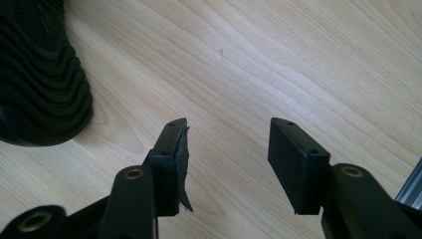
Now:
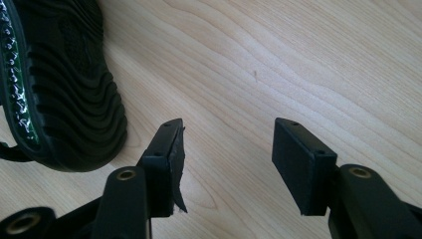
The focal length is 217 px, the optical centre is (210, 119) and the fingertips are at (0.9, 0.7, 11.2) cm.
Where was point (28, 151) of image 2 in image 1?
out of view
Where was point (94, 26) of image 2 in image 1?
out of view
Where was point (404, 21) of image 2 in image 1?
[360, 5]
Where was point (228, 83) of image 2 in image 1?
[195, 60]
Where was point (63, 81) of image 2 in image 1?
[14, 49]
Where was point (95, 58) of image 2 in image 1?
[53, 30]
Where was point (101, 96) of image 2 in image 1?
[61, 69]
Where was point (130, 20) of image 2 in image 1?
out of view
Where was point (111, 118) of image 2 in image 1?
[74, 92]
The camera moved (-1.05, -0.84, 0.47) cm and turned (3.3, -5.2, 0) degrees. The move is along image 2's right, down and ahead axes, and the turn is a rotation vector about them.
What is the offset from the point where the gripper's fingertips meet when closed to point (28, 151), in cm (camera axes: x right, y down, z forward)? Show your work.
Match in image 1: out of view, so can't triangulate
Depth ≈ 11.3 cm
Right of the camera = (x - centre x) · depth / focal length = (28 - 210) · 11.3 / 217 = -9.5 cm
Down from the camera = (y - centre y) · depth / focal length = (151 - 119) · 11.3 / 217 = 1.7 cm
From the fingertips = (right, down, depth) - fingertips = (-9.5, 1.7, 11.3) - (0.9, 0.7, 11.2) = (-10.4, 1.0, 0.1) cm
If I closed now, would that point be between the fingertips? no
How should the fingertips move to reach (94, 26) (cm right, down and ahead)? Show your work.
Match in image 1: out of view, so can't triangulate
Depth ≈ 16.8 cm
Right of the camera ≈ -9.1 cm
Down from the camera ≈ -7.3 cm
From the fingertips = (right, down, depth) - fingertips = (-9.1, -7.3, 16.8) - (0.9, 0.7, 11.2) = (-10.0, -8.0, 5.6) cm
If I closed now, would that point be between the fingertips? no
